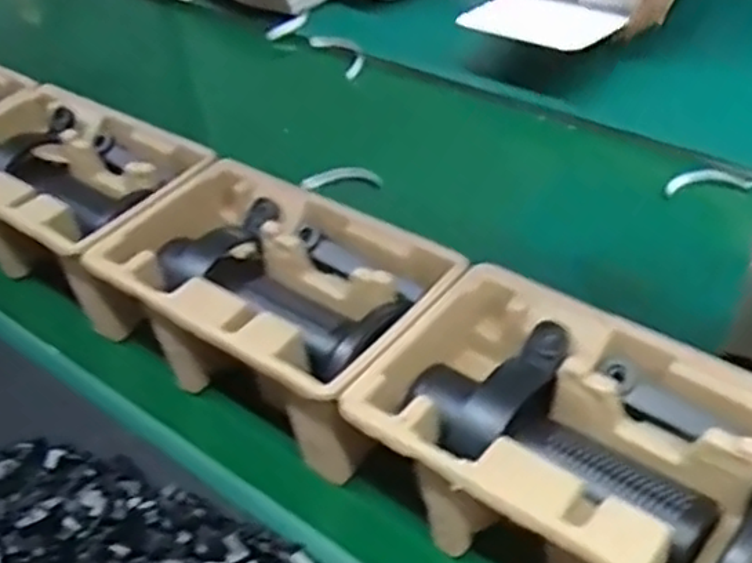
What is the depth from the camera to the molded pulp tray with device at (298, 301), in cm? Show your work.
Opposite edges: (81, 260), (467, 265)
Actual span across the view: about 27.1 cm
Span in pixels = sqrt((467 - 81)^2 + (265 - 260)^2) = 386 px
Focal length: about 850 px
Distance from the camera = focal length * actual span / span in pixels = 850 * 27.1 / 386 = 59.7 cm
